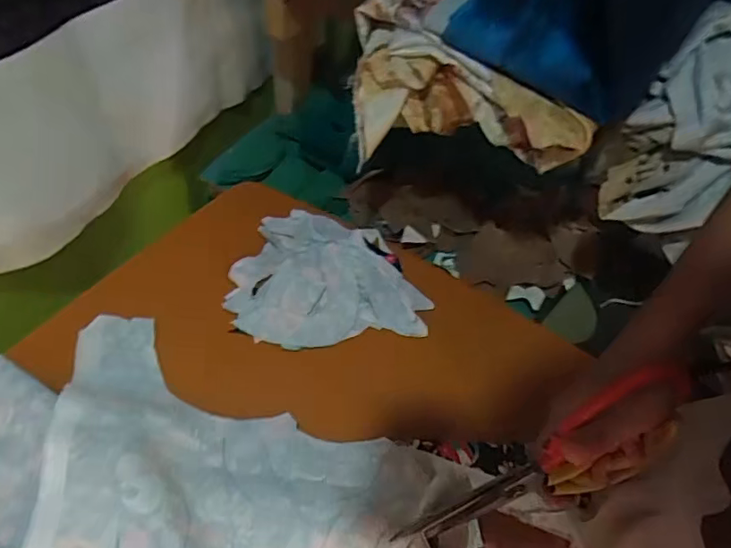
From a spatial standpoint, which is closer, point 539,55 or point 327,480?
point 327,480

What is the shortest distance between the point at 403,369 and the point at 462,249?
26.4cm

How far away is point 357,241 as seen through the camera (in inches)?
22.53

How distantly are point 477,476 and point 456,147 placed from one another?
0.455 metres

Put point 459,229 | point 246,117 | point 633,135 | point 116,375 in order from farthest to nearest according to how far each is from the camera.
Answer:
point 246,117
point 459,229
point 633,135
point 116,375

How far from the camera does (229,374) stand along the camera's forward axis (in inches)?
19.40

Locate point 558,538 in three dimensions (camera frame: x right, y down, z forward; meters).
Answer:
(0.147, 0.204, 0.418)

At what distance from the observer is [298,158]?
30.70 inches

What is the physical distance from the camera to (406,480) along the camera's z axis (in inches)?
15.62

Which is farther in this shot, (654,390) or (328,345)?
(328,345)

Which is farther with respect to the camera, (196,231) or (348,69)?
(348,69)

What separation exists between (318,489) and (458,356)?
197 mm

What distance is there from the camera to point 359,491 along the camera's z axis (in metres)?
0.393

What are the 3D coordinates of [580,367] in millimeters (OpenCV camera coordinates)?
(198, 88, 510)

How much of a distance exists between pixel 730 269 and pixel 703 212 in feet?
0.395

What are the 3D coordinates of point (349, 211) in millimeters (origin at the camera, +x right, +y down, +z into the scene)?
(-24, -86, 737)

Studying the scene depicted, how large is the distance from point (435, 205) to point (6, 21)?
1.749 ft

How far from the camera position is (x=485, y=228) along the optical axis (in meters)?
0.750

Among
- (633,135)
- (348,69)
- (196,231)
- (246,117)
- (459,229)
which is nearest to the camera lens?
(633,135)

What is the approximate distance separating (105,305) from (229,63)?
513 millimetres

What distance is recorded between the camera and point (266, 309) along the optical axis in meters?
0.514

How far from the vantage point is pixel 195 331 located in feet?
1.641

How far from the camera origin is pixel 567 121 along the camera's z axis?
0.480 metres
